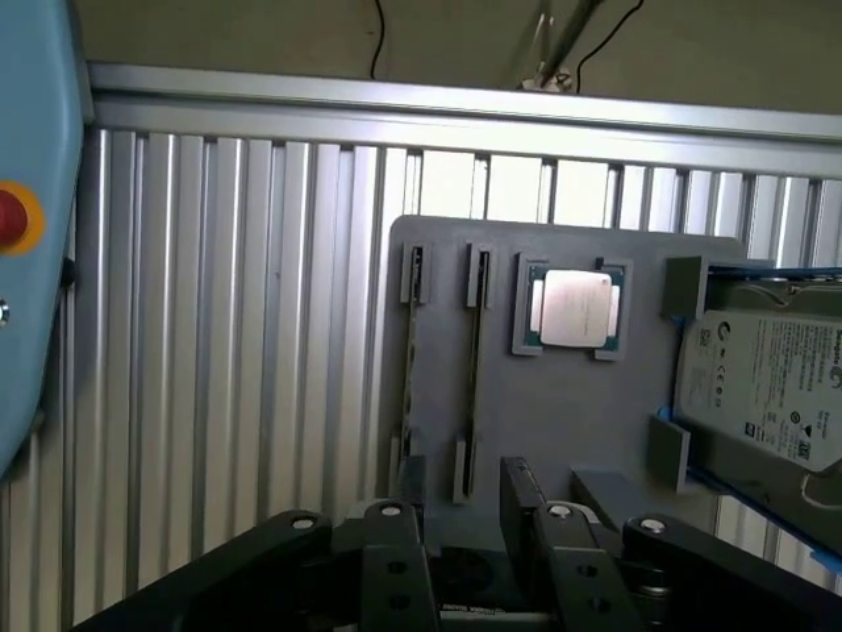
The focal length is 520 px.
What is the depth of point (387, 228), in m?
0.305
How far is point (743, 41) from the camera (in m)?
1.115
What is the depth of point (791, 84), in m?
1.121
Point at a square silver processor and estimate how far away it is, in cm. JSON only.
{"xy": [576, 295], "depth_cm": 28.7}
